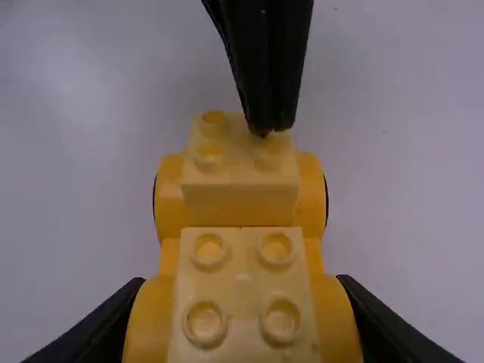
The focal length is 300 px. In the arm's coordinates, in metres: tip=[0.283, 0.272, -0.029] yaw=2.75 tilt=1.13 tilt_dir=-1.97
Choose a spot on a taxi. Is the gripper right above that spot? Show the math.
Taxi: pixel (242, 261)
Where the gripper would land: (245, 293)
Offset right in the picture ≈ -0.001 m
Offset up in the picture ≈ -0.001 m
Picture right, in the arm's axes = (cos(yaw), sin(yaw)) = (cos(2.75), sin(2.75)) = (-0.924, 0.382)
Picture up, in the arm's axes = (-sin(yaw), cos(yaw)) = (-0.382, -0.924)
Move = offset right × picture right + offset up × picture up = -0.001 × (-0.924, 0.382) + (-0.001) × (-0.382, -0.924) = (0.001, 0.001) m
New position = tip + move = (0.283, 0.272) + (0.001, 0.001) = (0.284, 0.273) m
Distance to move = √(0.001² + 0.001²) = 0.001 m
Lined up (within 0.02 m)? 0.001 < 0.02, so yes
